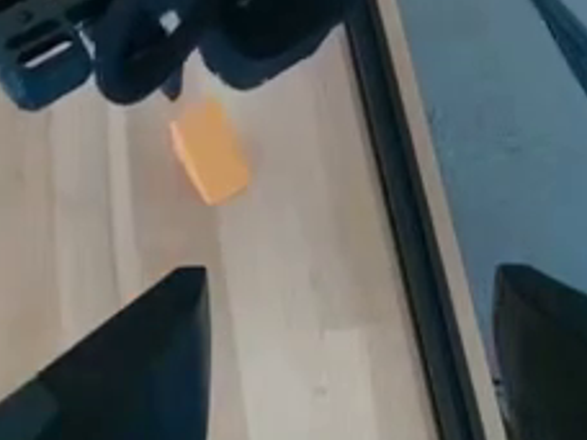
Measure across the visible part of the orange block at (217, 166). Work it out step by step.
True size ≈ 6.0 cm
Edges: (189, 109), (233, 197)
Size in pixels = √((233 − 189)² + (197 − 109)²) = 98 px
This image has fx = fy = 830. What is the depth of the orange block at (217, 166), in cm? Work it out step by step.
Depth = focal length × true size / size in pixels = 830 × 6.0 / 98 = 50.8 cm
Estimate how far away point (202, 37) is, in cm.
30.7
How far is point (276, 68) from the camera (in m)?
0.31
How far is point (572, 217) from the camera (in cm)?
137.5
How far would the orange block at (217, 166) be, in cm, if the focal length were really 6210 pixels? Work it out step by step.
Depth = focal length × true size / size in pixels = 6210 × 6.0 / 98 = 380.2 cm
